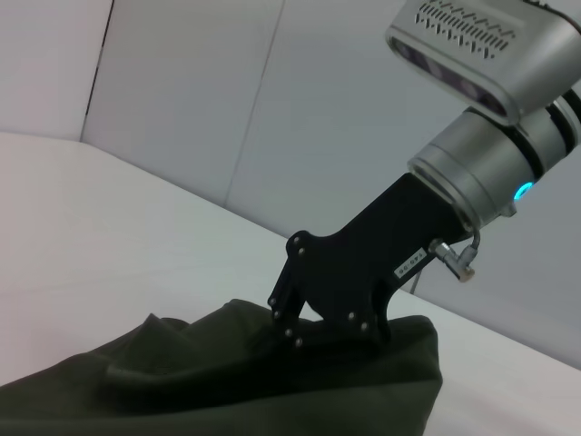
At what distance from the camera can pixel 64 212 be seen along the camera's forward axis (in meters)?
0.714

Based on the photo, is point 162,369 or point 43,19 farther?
point 43,19

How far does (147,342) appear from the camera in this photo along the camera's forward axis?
16.60 inches

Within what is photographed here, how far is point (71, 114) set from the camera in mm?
1127

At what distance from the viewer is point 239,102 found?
100.3 centimetres

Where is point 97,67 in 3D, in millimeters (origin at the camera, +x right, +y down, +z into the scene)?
(-379, -313, 1134)

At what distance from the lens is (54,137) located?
111.6cm

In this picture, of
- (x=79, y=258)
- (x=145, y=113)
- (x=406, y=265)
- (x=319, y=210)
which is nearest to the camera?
(x=406, y=265)

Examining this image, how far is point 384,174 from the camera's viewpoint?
875mm

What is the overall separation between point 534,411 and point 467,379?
0.068 meters

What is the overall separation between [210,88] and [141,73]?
164mm

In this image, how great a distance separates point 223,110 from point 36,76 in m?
0.354

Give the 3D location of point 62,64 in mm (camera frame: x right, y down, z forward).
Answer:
(-425, -301, 1070)

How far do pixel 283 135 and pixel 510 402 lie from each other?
1.862 ft

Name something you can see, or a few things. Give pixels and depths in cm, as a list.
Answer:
- shirt (228, 382): 37.2 cm
- pale wall (318, 109): 92.8 cm

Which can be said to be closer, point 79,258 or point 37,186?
point 79,258

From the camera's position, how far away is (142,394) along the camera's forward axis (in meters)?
0.363

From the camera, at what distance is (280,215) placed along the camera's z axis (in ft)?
3.194
